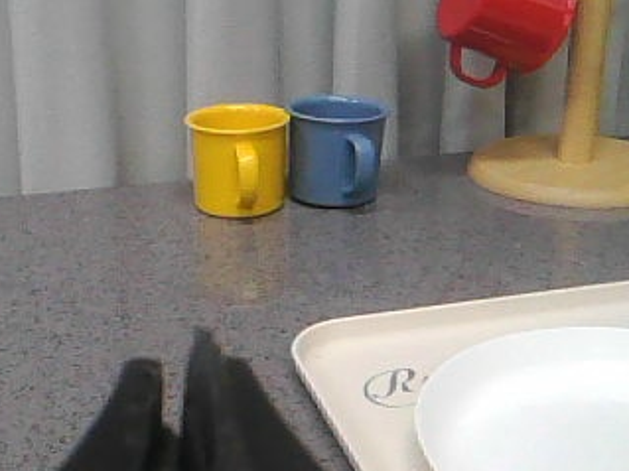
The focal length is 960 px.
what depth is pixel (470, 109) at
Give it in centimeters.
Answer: 83.0
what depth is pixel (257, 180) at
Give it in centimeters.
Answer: 66.8
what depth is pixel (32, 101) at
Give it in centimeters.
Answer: 71.9
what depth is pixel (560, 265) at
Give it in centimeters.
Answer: 62.0
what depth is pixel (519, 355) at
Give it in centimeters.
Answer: 47.7
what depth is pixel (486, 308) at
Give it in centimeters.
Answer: 53.7
